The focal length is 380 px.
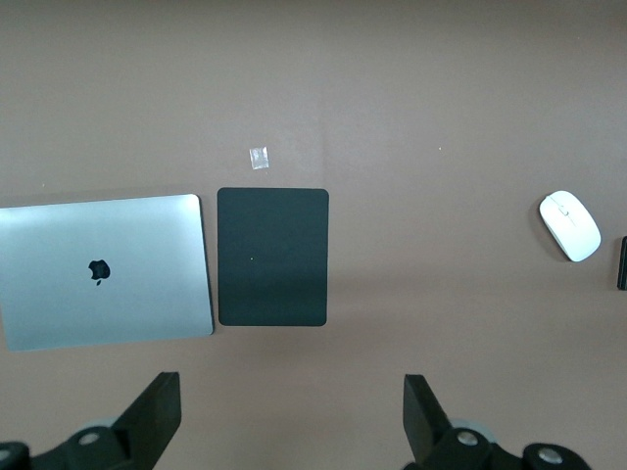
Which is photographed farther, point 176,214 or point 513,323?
point 513,323

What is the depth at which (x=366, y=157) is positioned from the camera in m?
0.556

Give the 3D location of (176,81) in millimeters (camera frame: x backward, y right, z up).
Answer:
(-537, -199, 225)

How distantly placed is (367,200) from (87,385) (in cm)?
51.4

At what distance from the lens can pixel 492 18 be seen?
54.0 cm

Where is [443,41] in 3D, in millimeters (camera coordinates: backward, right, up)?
(-542, 182, 285)

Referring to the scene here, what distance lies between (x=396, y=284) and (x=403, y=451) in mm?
276

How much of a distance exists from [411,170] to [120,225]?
0.431 m

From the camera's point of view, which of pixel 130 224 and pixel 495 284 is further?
pixel 495 284

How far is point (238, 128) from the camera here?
21.52 inches

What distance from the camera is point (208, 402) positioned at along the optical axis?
23.15 inches

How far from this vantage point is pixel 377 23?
53.7 cm

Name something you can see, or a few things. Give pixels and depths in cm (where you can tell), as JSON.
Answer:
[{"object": "phone", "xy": [622, 265]}, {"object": "mouse", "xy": [569, 226], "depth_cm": 55.7}, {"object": "small clear scrap", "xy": [258, 157]}]

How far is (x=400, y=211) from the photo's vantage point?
566 mm

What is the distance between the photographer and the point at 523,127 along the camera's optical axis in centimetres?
55.9

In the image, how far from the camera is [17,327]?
55.6 centimetres

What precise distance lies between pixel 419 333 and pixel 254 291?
0.263 metres
